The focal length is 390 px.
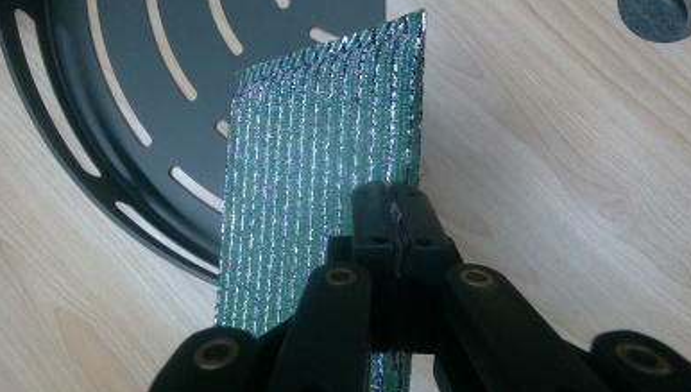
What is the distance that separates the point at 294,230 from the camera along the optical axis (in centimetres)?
15.7

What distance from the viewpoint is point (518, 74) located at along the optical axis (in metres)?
0.23

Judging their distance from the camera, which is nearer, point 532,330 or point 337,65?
point 532,330

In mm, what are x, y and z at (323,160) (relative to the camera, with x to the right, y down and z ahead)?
(-8, -13, 147)

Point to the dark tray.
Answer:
(102, 119)

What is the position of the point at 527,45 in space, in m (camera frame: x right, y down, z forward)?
(0.106, -0.088, 0.226)

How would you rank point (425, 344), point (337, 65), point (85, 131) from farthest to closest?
1. point (85, 131)
2. point (337, 65)
3. point (425, 344)

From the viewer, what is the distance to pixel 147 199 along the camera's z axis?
0.782ft

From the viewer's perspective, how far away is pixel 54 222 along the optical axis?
245mm

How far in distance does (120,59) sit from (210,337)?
0.814 ft

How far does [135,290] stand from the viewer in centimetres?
23.7

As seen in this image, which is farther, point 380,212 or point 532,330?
point 380,212

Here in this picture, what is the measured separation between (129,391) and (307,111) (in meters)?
0.20

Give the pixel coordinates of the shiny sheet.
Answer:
[326,163]

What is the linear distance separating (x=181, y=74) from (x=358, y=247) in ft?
0.70

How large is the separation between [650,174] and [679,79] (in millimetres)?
57

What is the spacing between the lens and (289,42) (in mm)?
238

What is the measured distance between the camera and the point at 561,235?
21.8cm

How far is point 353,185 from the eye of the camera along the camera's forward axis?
0.14 m
